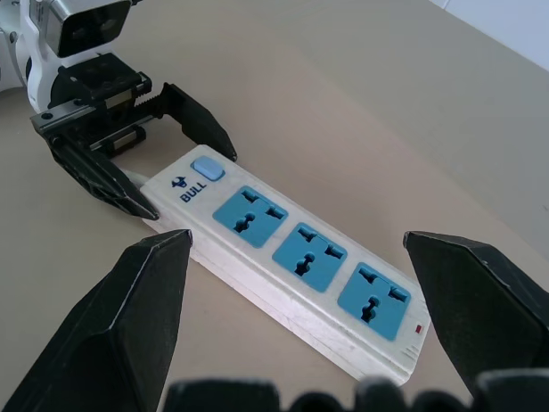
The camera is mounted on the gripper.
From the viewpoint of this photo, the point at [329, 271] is 20.1 cm away.
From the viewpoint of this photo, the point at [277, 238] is 20.8 cm away.
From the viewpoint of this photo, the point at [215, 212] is 20.9 cm away.
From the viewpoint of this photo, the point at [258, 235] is 20.6 cm away.
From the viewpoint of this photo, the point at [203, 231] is 20.2 cm away.
